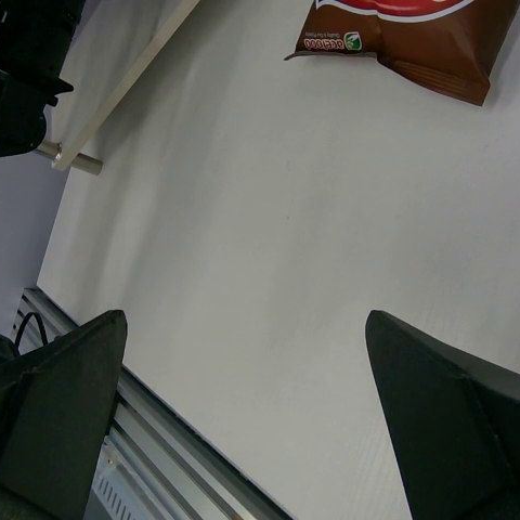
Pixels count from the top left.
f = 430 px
Question: which way to nudge the arm for the brown bag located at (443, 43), left or right
Tell me briefly.
Answer: Hmm, right.

Question: Along the gripper's forward direction, how far do the fingertips have left to the brown bag in centimeters? No need to be exact. Answer in a sentence.
Answer: The brown bag is 19 centimeters ahead.

